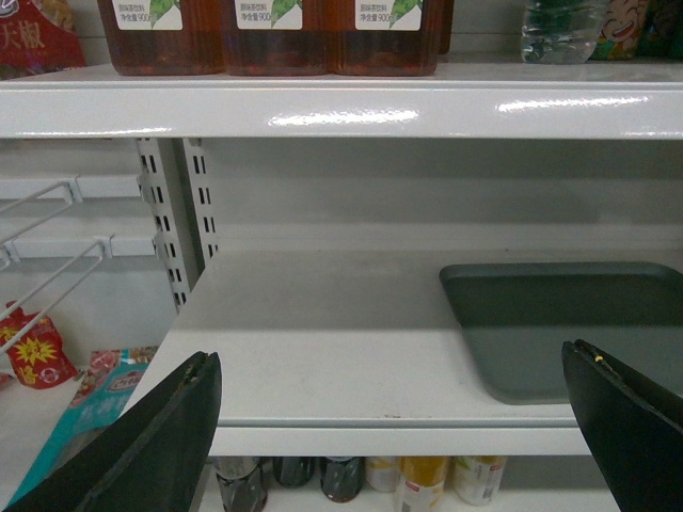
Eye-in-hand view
(1) how far in front of the tool tip is the red-lidded jar at (155, 36), along the approach
A. 38.4cm B. 24.0cm C. 15.0cm
Solution: B
(2) Would you say the red-lidded jar at (155, 36) is left or right of the gripper?
A. left B. right
Solution: A
(3) Seen from my wrist camera, is the red-lidded jar at (155, 36) above or below my line, and how far?
A. 5.6cm up B. 5.6cm down
Solution: A
